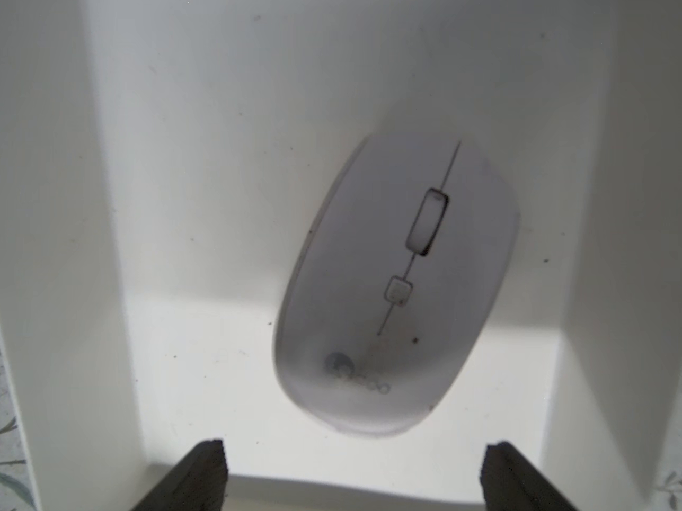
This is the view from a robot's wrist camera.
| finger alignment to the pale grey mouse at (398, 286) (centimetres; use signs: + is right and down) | [+0.9, -3.7] |
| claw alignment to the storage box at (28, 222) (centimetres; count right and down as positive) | [-10.1, -5.0] |
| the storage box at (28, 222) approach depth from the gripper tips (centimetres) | 3.7 |
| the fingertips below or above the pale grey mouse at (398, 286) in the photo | below |
